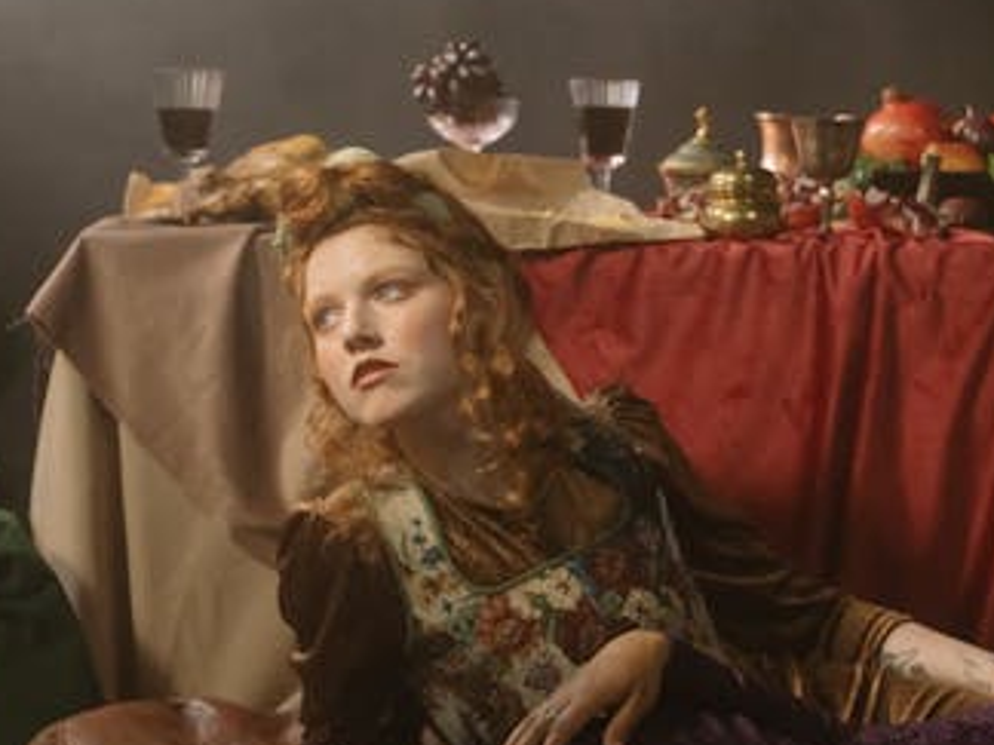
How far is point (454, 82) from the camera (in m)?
3.48
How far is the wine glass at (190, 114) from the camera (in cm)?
344.1
